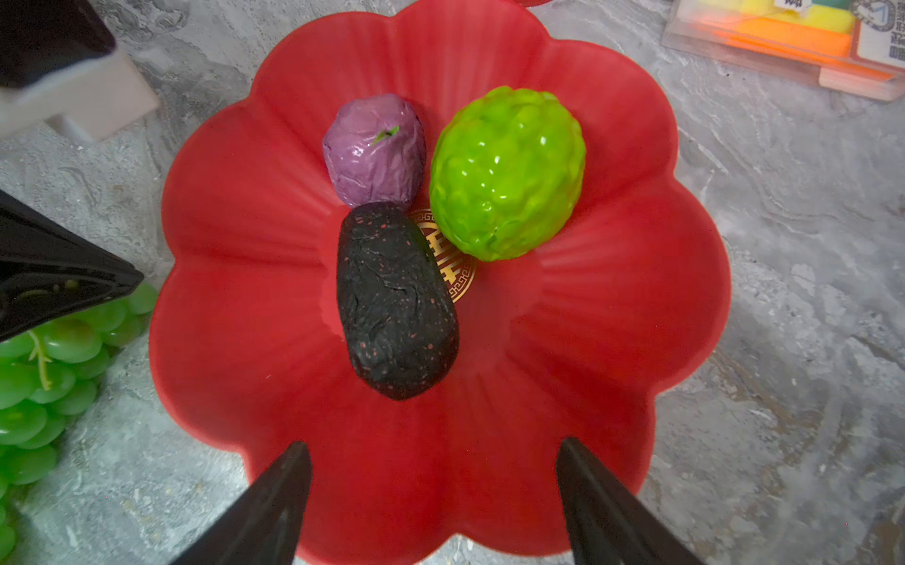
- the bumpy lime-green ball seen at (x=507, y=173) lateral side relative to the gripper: right
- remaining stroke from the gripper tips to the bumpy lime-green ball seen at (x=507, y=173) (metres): 0.07
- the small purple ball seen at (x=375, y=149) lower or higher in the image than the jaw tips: higher
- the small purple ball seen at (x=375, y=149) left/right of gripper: left
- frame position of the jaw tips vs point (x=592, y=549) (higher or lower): higher
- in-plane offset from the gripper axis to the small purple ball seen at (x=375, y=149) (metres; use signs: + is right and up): (-0.02, 0.07)
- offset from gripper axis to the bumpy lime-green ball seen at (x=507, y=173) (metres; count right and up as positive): (0.03, 0.07)
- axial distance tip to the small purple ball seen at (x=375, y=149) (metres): 0.10
